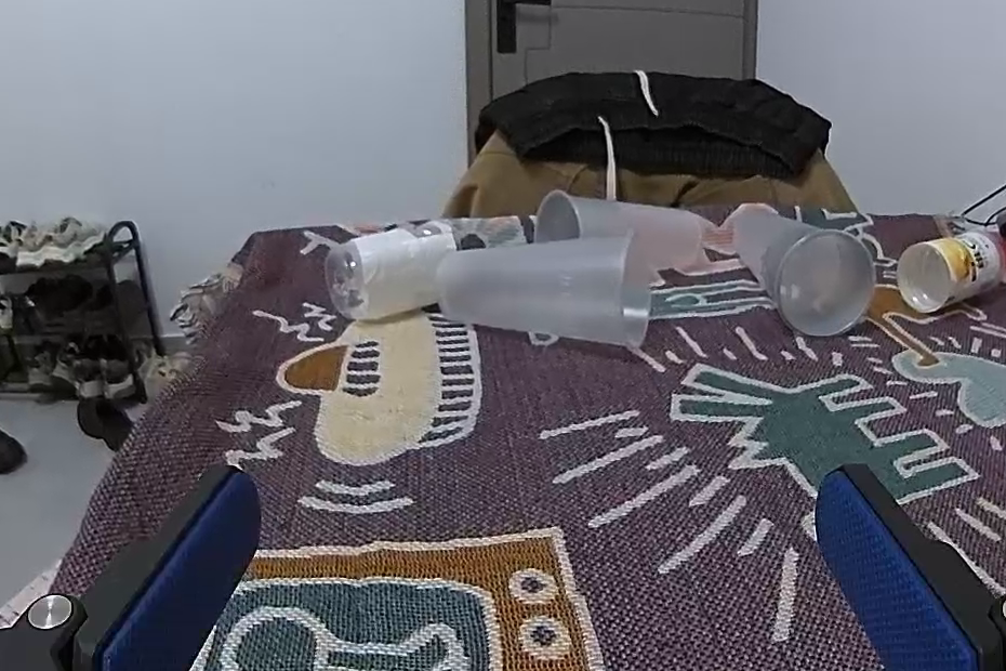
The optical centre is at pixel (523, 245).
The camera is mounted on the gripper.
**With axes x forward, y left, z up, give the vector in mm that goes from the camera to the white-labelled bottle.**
[510, 118, 3]

